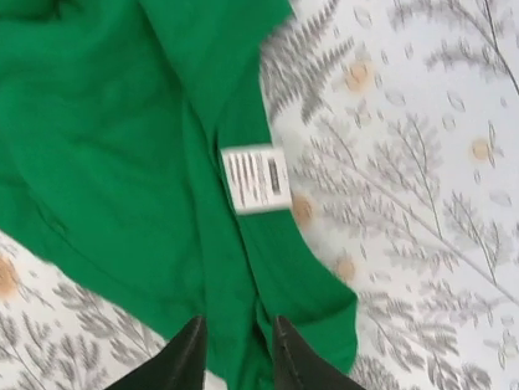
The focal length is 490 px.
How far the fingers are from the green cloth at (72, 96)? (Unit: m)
approx. 0.182 meters

